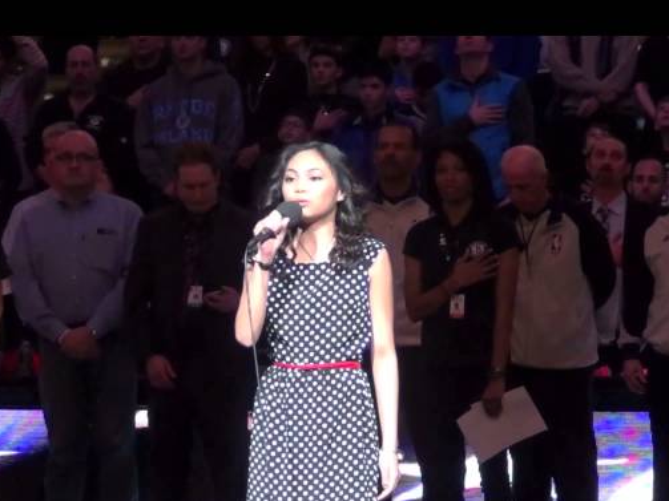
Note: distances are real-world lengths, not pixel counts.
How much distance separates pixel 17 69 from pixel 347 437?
8.23 metres

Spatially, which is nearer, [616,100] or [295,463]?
[295,463]

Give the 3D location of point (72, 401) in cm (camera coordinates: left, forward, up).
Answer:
(99, 1443, -57)

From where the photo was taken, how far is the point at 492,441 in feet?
44.3

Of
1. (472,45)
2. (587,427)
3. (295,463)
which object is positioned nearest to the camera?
(295,463)

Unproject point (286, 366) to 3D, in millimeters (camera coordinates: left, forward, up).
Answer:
(143, 11373, -346)

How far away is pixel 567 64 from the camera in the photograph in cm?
1832

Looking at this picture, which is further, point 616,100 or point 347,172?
point 616,100

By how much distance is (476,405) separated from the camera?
1355cm

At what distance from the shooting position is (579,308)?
13961 mm

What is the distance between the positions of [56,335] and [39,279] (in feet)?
1.31

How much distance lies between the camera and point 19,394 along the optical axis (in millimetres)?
15878

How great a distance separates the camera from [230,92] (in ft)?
56.9

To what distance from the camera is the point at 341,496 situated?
37.5 ft

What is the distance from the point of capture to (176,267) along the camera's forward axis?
46.5 feet

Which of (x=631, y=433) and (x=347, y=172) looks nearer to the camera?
(x=347, y=172)

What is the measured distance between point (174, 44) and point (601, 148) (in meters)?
2.31

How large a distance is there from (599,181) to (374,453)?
4.72 meters

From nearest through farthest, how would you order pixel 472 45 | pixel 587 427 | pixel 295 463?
pixel 295 463 < pixel 587 427 < pixel 472 45

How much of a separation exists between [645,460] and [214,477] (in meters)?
1.86

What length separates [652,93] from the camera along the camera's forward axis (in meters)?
18.2

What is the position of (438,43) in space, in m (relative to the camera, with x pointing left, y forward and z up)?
(-0.51, 18.90, 1.03)

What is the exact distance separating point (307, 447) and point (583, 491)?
104 inches
